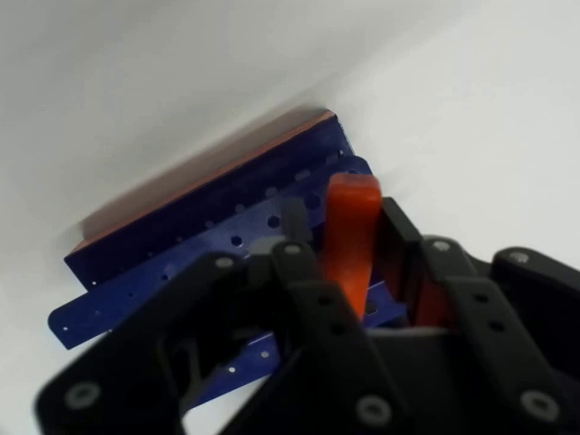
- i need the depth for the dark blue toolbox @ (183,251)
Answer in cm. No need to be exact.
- 21 centimetres
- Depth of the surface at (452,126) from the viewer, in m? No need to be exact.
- 0.25 metres
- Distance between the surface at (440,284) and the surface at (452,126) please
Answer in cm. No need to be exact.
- 16 centimetres
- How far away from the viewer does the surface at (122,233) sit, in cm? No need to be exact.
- 22 centimetres
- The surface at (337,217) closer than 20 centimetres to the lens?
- yep
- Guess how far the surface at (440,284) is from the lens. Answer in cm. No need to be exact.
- 11 centimetres
